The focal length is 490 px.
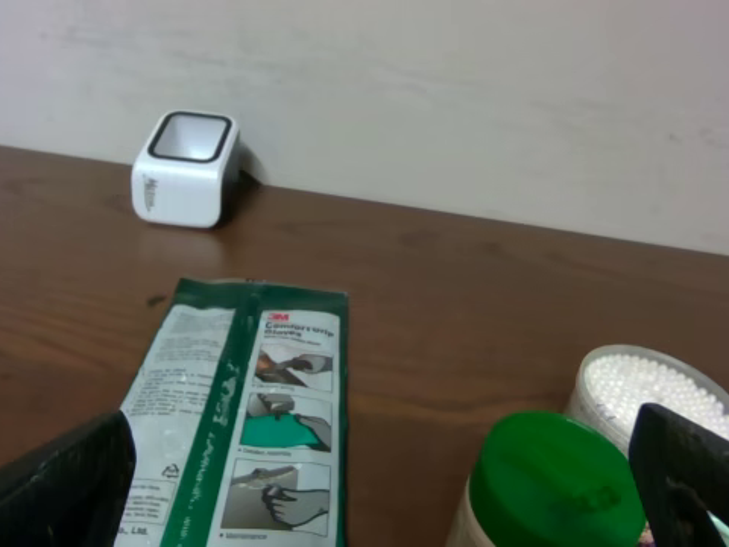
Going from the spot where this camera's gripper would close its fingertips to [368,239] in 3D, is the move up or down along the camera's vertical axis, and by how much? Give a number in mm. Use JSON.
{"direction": "up", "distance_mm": 71}

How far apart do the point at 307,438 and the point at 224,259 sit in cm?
23.6

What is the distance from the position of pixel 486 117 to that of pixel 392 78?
11.5cm

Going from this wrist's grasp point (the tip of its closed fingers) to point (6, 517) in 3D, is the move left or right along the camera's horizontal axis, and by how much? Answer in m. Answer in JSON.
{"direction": "left", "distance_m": 0.048}

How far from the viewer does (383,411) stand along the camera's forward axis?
0.33 metres

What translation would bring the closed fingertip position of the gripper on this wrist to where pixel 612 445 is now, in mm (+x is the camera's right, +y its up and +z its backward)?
(105, -39, -113)

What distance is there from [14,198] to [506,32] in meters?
0.54

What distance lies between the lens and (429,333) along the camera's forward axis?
40.2 cm

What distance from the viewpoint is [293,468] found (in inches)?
10.32

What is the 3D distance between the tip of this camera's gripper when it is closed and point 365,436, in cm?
22.1

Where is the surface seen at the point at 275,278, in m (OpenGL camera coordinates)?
(-0.079, -0.005, -0.445)

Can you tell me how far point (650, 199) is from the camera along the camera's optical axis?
0.58m

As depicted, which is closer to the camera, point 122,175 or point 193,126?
point 193,126

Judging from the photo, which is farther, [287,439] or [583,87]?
[583,87]

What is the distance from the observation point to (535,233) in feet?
1.95

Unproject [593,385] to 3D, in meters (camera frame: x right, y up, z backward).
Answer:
(0.118, -0.058, -0.251)

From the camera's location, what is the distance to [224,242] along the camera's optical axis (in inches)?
19.36

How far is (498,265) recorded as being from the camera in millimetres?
516

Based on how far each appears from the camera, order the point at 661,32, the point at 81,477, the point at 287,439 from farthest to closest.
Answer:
the point at 661,32
the point at 287,439
the point at 81,477

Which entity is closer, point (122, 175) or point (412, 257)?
point (412, 257)

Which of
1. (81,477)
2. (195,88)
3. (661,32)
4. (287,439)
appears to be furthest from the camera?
(195,88)

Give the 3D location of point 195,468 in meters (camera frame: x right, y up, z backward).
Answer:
(-0.087, -0.100, -0.254)

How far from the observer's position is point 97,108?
60.4cm

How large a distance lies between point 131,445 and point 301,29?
529mm

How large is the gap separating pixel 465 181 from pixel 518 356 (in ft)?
0.89

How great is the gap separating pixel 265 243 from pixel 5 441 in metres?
0.27

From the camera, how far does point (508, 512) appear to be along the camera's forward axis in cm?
18.2
